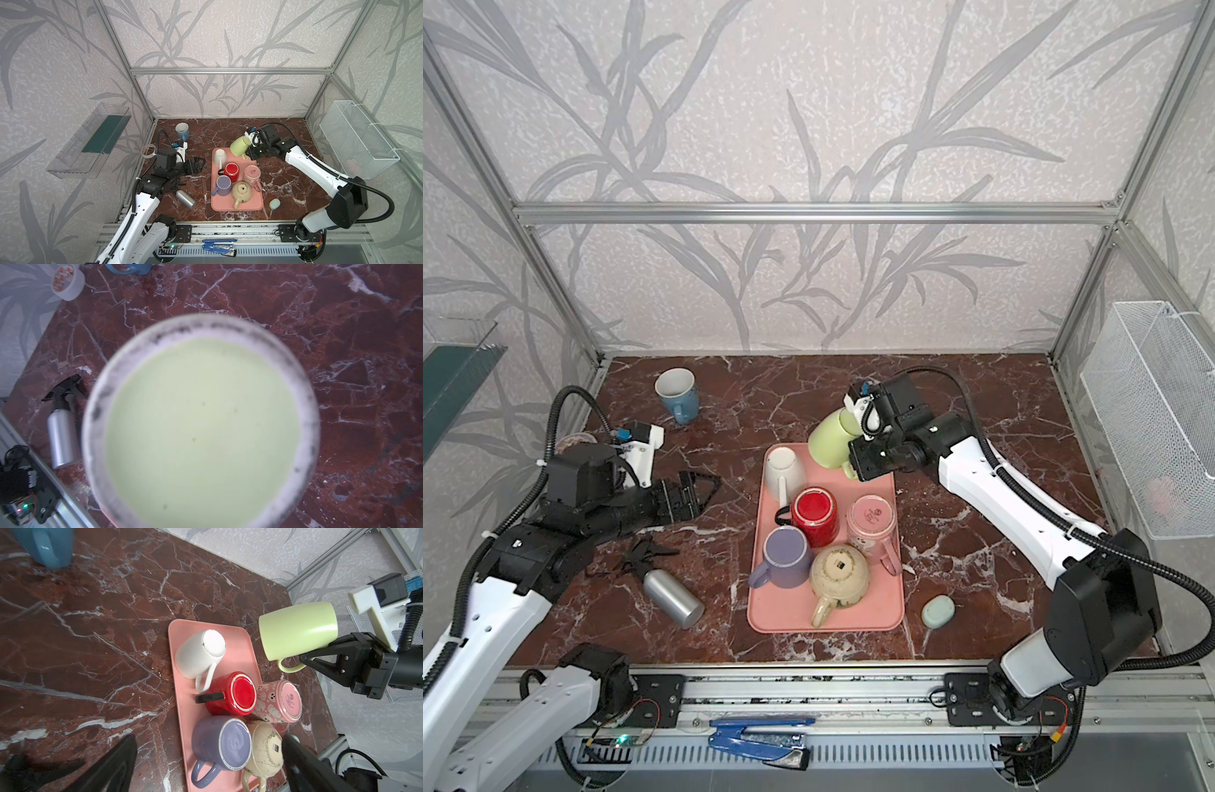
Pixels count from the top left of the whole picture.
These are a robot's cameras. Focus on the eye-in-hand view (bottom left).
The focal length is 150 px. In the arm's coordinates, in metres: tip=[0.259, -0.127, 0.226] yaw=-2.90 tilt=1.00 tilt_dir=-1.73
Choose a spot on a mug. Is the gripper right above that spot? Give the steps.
Mug: at (297, 633)
Going straight down, the gripper lands at: (145, 735)
Offset right in the image: about 0.166 m
Offset up in the image: about 0.137 m
Image right, in the arm's axes = (cos(yaw), sin(yaw)) = (cos(-2.90), sin(-2.90)) = (-0.971, -0.239)
Image up, in the arm's axes = (-sin(yaw), cos(yaw)) = (0.239, -0.971)
Move = offset right * image right + offset up * image up = 0.166 * (-0.971, -0.239) + 0.137 * (0.239, -0.971) = (-0.128, -0.173) m
New position = tip + move = (0.259, -0.127) + (-0.128, -0.173) = (0.131, -0.300) m
Distance to move = sqrt((-0.128)^2 + (-0.173)^2) = 0.215 m
Lined up (within 0.02 m)? 0.215 >= 0.02, so no
